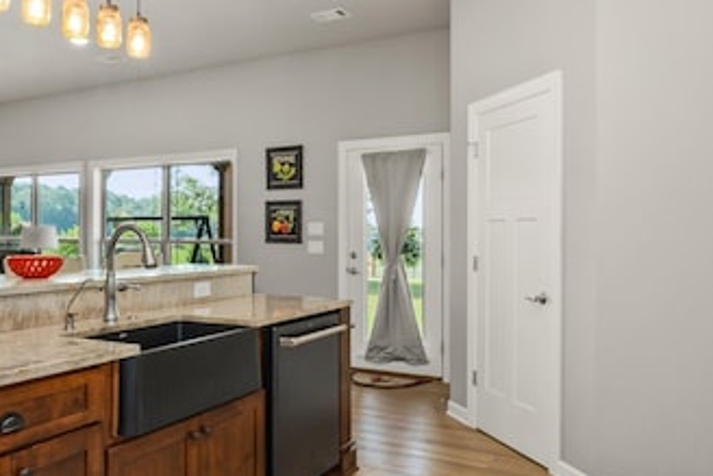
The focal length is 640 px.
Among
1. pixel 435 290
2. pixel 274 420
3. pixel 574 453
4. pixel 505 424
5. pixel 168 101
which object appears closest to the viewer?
pixel 274 420

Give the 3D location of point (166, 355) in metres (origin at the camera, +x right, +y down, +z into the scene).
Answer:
(-0.64, 0.39, 2.08)

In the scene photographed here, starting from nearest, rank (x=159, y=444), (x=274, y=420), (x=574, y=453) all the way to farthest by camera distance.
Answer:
(x=159, y=444) → (x=274, y=420) → (x=574, y=453)

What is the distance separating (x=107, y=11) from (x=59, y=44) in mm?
3410

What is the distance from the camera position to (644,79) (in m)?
2.93

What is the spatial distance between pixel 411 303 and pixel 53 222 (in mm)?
4493

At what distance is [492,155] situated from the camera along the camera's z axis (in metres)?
3.90

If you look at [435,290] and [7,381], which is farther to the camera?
[435,290]

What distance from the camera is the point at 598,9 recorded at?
3.02 m

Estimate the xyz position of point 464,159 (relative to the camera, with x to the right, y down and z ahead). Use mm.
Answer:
(696, -520, 4309)

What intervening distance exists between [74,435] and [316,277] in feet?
13.1

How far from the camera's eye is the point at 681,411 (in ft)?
9.46

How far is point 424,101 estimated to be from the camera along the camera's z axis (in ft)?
17.4

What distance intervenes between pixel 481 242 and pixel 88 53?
13.1 feet

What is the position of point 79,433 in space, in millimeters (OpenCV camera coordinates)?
(-809, 568, 1803)

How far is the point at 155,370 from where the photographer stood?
203cm

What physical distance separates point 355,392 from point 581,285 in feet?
7.61

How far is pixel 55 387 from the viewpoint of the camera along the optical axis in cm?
173

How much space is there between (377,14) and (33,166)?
4719 millimetres

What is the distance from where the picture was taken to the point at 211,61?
607 centimetres

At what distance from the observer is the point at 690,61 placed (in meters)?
2.85

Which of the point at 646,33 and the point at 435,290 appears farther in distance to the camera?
the point at 435,290

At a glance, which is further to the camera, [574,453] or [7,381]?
[574,453]
